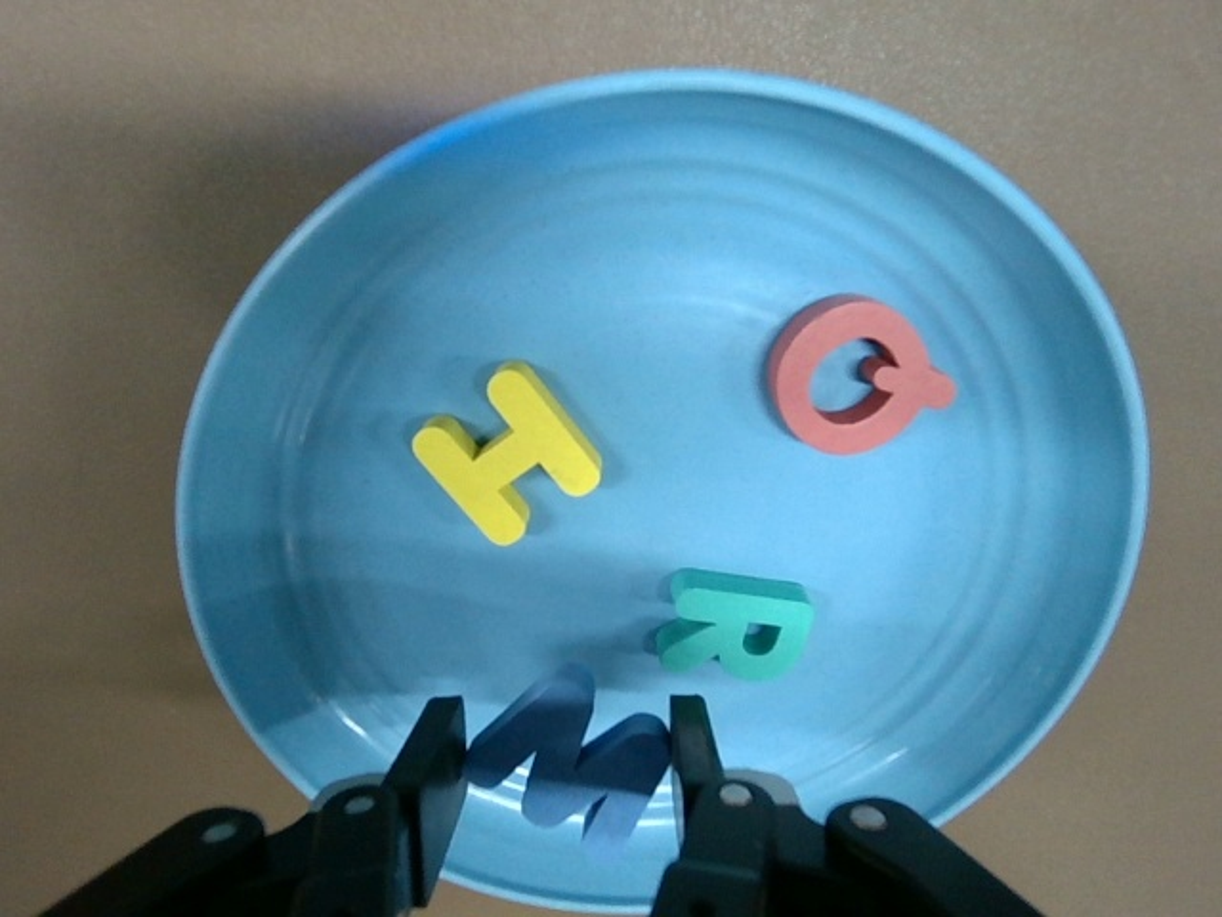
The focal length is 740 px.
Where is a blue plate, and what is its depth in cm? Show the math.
Position in the image: (621, 234)
Endpoints: (189, 418), (1146, 459)
Apparent size = sqrt((1146 - 189)^2 + (459 - 418)^2) = 958 px
Physical size ≈ 18.1 cm
Depth = focal length * physical size / apparent size = 740 * 18.1 / 958 = 14.0 cm
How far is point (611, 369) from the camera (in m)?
0.156
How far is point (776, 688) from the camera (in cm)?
18.9
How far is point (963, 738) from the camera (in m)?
0.181
